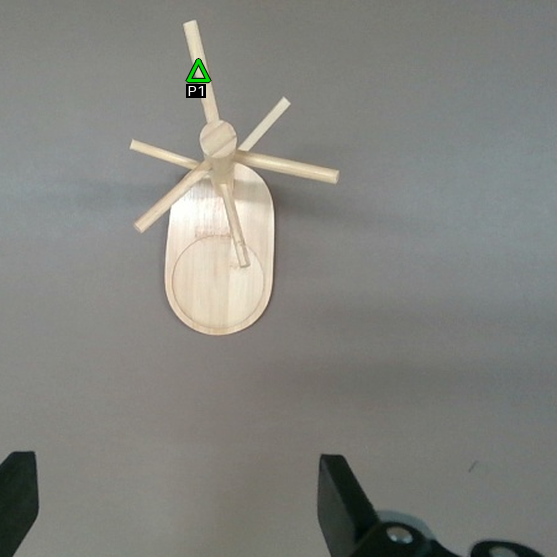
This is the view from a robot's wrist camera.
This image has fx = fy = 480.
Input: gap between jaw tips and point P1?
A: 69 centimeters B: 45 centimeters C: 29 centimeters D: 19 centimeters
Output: C
